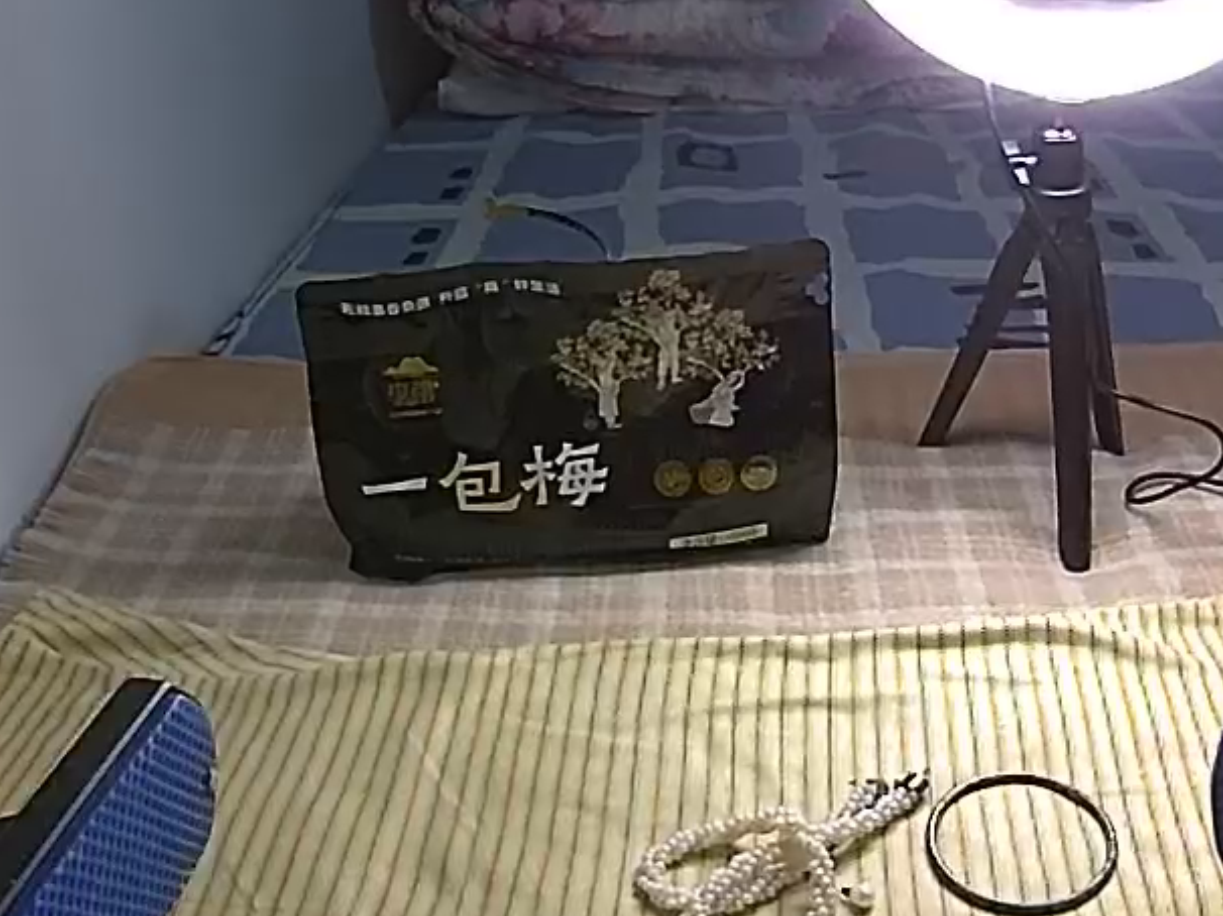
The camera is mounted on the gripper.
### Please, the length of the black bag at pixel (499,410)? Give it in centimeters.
Looks like 24 centimeters.

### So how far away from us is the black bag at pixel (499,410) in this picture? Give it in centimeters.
About 55 centimeters.

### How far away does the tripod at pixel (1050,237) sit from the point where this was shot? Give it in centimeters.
It's roughly 57 centimeters from the lens.

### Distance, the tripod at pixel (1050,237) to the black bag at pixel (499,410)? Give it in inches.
Around 10 inches.

